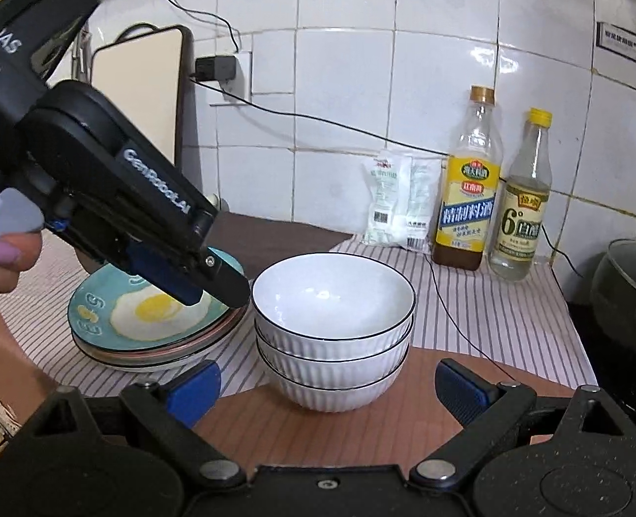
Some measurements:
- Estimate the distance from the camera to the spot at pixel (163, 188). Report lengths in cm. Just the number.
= 12.6
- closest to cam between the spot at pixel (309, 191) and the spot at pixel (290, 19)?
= spot at pixel (290, 19)
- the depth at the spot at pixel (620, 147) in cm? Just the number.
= 42.3
